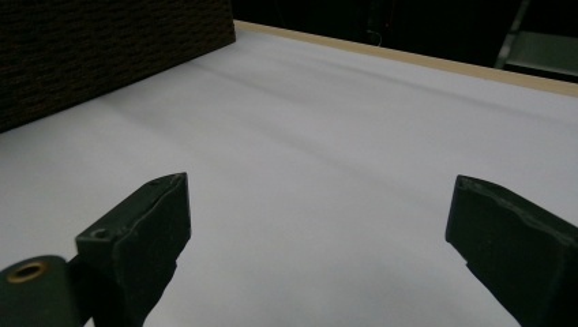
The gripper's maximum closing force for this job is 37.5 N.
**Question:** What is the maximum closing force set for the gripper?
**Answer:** The maximum closing force is 37.5 N.

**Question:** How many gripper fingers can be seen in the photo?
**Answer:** Two

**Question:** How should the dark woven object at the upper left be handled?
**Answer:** Grip it gently by an edge, without crushing the weave.

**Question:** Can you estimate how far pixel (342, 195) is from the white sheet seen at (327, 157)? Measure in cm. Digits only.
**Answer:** 5.0

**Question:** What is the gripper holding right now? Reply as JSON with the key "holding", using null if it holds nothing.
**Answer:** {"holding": null}

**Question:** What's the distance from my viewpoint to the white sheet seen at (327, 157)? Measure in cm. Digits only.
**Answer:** 27.6

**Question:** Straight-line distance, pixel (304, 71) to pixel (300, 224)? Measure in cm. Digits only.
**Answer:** 27.3

